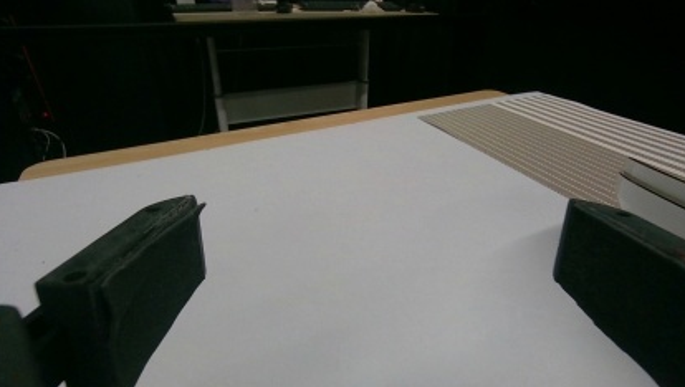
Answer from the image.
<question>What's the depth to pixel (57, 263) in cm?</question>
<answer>26.7</answer>
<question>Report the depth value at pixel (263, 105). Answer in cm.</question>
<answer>173.4</answer>
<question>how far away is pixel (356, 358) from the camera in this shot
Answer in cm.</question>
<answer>20.3</answer>
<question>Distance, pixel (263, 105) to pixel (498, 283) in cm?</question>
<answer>163.5</answer>
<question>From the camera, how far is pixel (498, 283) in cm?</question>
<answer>25.4</answer>
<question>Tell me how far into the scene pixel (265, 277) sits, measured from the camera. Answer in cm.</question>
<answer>25.7</answer>
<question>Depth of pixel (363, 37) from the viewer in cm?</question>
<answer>172.4</answer>
